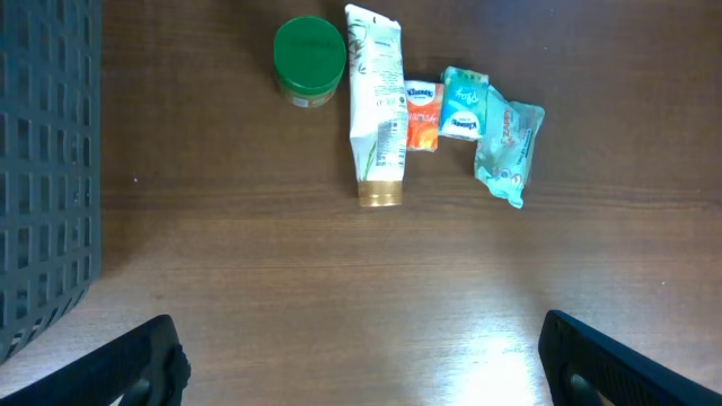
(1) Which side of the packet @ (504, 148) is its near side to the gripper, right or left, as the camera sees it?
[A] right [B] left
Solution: [B] left
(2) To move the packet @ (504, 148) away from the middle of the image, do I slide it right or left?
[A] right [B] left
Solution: [A] right
